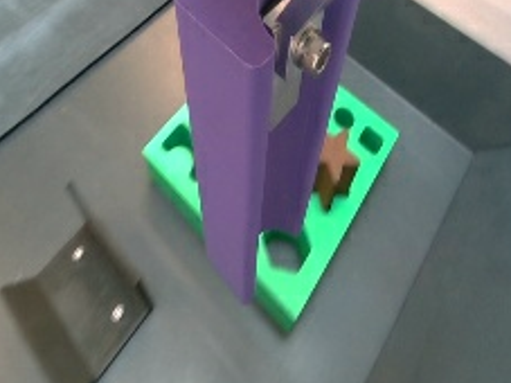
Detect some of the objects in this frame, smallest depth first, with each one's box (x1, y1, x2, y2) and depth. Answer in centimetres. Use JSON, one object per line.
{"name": "green shape sorter board", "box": [142, 88, 398, 331], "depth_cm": 35.7}
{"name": "brown star block", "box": [315, 131, 360, 210], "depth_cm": 36.2}

